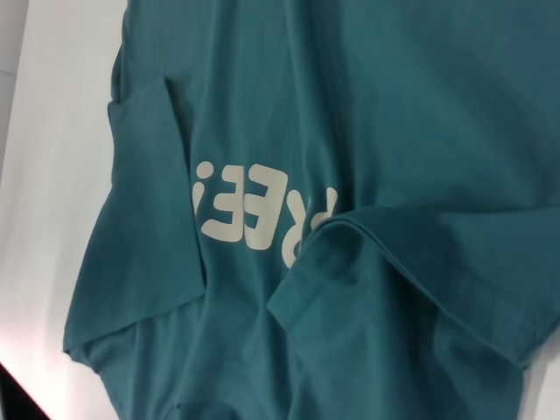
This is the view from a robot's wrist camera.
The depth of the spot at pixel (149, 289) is 43.6 cm.
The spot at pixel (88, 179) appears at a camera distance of 56.7 cm.
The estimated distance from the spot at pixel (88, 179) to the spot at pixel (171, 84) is 17.7 cm.
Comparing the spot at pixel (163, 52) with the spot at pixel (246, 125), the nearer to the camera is the spot at pixel (246, 125).
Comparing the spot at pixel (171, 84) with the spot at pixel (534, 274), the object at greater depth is the spot at pixel (171, 84).
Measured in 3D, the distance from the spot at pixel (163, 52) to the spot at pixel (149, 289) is 20.6 cm.
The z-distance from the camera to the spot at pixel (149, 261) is 43.8 cm.
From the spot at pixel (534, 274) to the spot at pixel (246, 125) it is 21.8 cm.
